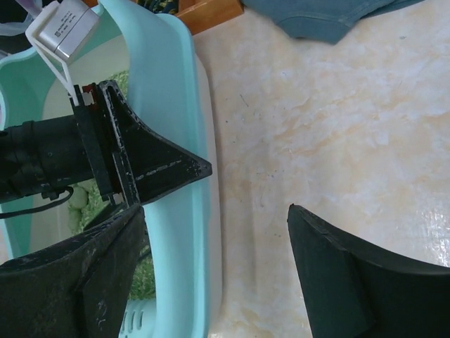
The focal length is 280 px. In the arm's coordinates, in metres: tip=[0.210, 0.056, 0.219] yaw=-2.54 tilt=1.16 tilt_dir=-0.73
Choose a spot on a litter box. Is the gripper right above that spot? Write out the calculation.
Litter box: at (183, 221)
Where the gripper would land: (303, 223)
Offset right in the picture ≈ -0.095 m
Offset up in the picture ≈ 0.000 m
Picture right, in the arm's axes = (cos(yaw), sin(yaw)) = (cos(-2.54), sin(-2.54)) = (-0.824, -0.566)
Picture up, in the arm's axes = (-sin(yaw), cos(yaw)) = (0.566, -0.824)
Move = offset right * picture right + offset up * picture up = -0.095 * (-0.824, -0.566) + 0.000 * (0.566, -0.824) = (0.078, 0.054) m
Target = tip + move = (0.210, 0.056) + (0.078, 0.054) = (0.288, 0.110) m
Distance to move = sqrt(0.078^2 + 0.054^2) = 0.095 m
Lined up (within 0.02 m)? 0.095 >= 0.02, so no
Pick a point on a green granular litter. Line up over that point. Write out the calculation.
Green granular litter: at (80, 216)
Where the gripper would land: (303, 223)
Offset right in the picture ≈ -0.363 m
Offset up in the picture ≈ 0.015 m
Picture right, in the arm's axes = (cos(yaw), sin(yaw)) = (cos(-2.54), sin(-2.54)) = (-0.824, -0.566)
Picture up, in the arm's axes = (-sin(yaw), cos(yaw)) = (0.566, -0.824)
Move = offset right * picture right + offset up * picture up = -0.363 * (-0.824, -0.566) + 0.015 * (0.566, -0.824) = (0.308, 0.193) m
Target = tip + move = (0.210, 0.056) + (0.308, 0.193) = (0.518, 0.249) m
Distance to move = sqrt(0.308^2 + 0.193^2) = 0.363 m
Lined up already (within 0.02 m)? 0.363 >= 0.02, so no
